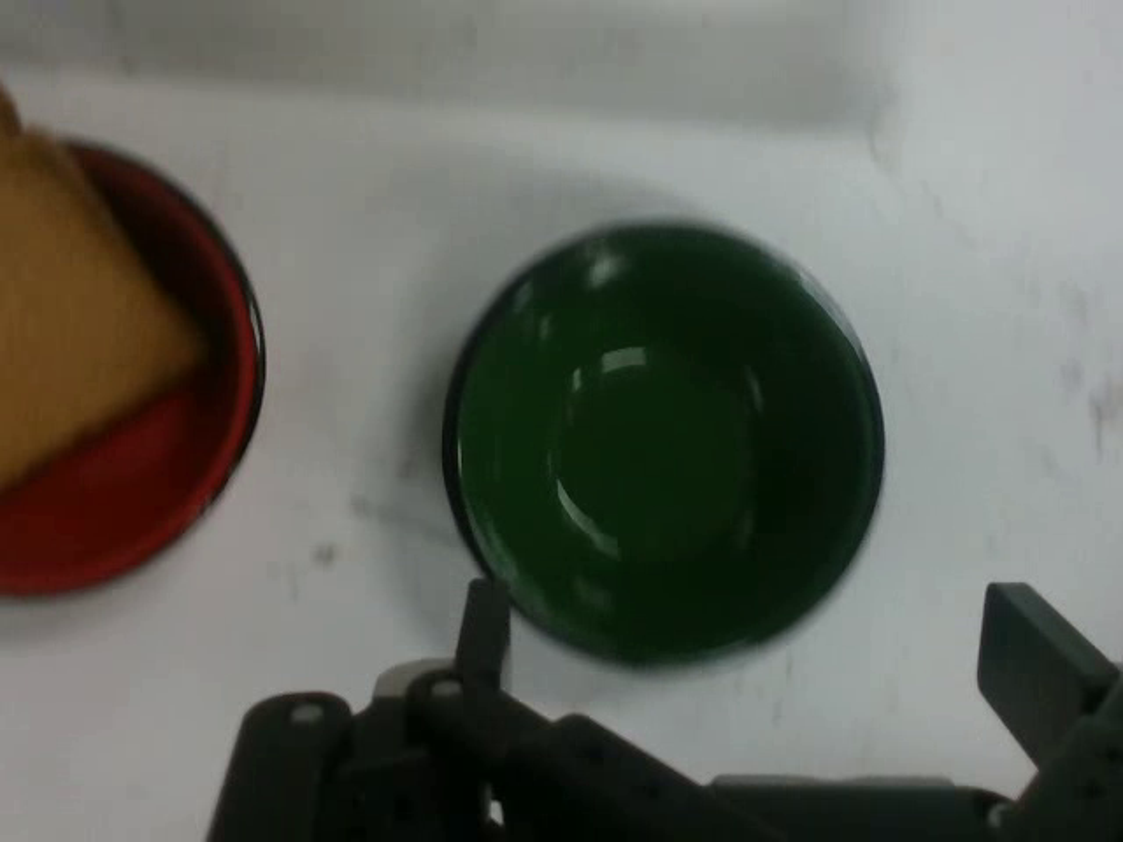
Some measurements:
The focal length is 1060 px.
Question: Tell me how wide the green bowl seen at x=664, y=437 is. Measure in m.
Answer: 0.162 meters

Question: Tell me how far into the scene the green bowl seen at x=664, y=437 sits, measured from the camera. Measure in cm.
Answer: 43.2 centimeters

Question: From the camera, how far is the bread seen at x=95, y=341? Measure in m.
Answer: 0.394 meters

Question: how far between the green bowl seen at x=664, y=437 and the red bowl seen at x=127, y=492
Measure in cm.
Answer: 21.3 centimeters

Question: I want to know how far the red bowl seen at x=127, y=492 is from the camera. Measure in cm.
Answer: 41.9 centimeters

